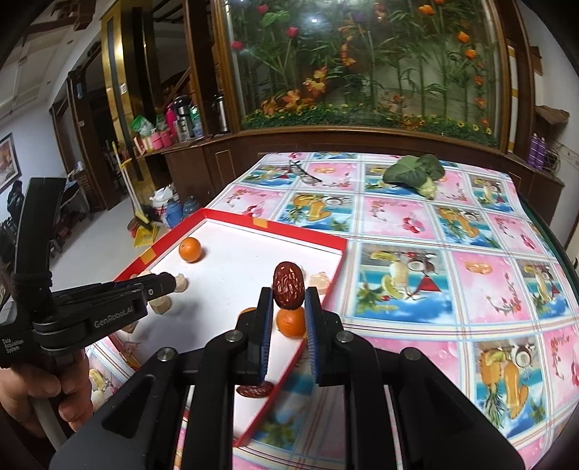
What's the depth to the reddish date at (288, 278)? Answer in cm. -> About 12 centimetres
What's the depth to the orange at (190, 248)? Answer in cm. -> About 28 centimetres
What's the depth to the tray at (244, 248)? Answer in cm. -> About 31 centimetres
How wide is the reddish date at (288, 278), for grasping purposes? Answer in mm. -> About 17 millimetres
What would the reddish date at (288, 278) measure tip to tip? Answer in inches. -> About 1 inch
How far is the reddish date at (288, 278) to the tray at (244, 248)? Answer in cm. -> About 20 centimetres
